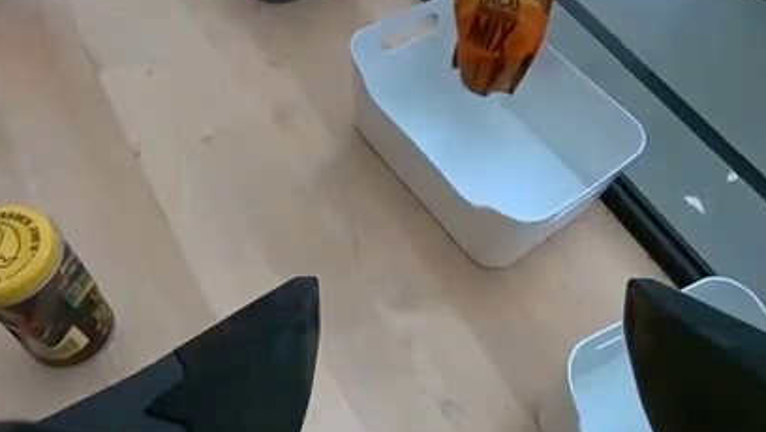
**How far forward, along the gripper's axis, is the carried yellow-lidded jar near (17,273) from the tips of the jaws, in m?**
0.153 m along the approach axis.

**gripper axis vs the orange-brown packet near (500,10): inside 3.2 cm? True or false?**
False.

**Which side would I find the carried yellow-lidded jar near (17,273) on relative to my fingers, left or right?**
For the carried yellow-lidded jar near (17,273), it's left.

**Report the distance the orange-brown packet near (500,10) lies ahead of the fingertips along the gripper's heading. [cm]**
33.6 cm ahead.

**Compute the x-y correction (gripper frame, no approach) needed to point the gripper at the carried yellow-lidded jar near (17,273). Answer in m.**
Move 0.195 m to the left and 0.077 m down.

